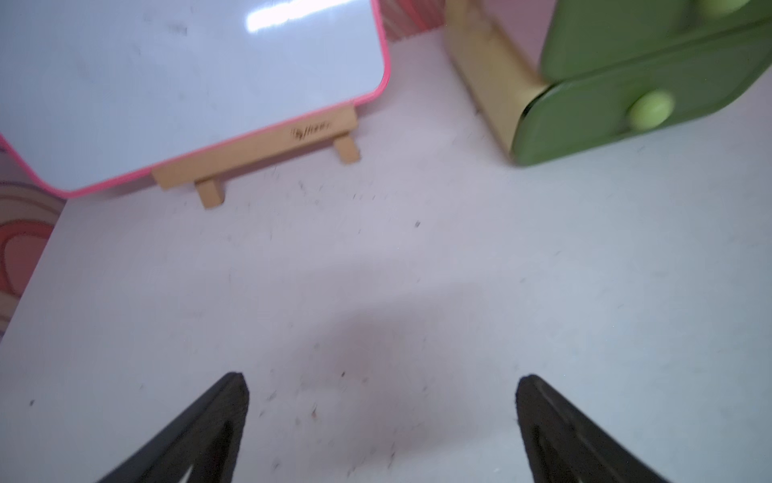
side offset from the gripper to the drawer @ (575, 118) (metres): right 0.149
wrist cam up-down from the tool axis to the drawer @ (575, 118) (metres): up 0.071
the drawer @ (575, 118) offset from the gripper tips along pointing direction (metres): 0.167
